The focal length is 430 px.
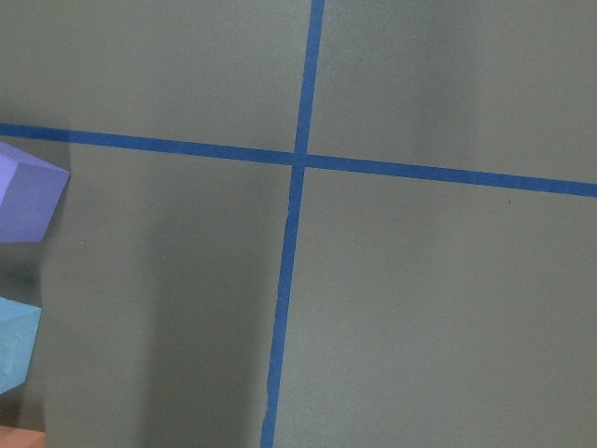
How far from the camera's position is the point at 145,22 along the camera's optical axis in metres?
0.344

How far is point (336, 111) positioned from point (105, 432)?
0.314 meters

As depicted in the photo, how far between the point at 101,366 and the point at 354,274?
0.215 metres

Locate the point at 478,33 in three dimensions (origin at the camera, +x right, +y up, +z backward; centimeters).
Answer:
(13.8, 14.6, -33.1)

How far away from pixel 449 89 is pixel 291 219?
158 millimetres

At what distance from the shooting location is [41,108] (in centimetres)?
34.8

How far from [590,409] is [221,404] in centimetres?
28.3

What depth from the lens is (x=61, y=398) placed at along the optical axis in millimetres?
345

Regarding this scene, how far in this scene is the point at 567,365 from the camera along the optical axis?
1.071 ft

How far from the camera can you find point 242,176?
33.9 cm

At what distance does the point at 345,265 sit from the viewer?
1.099 feet

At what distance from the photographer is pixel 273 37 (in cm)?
33.9

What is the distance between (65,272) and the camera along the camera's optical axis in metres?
0.346

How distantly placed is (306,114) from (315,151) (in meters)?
0.030

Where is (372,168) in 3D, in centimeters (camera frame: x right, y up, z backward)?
(5.7, 4.2, -33.4)

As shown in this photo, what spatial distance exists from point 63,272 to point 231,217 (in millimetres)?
143

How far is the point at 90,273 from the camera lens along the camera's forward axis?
0.345 meters

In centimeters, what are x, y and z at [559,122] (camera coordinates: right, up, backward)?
(19.9, 7.6, -32.8)
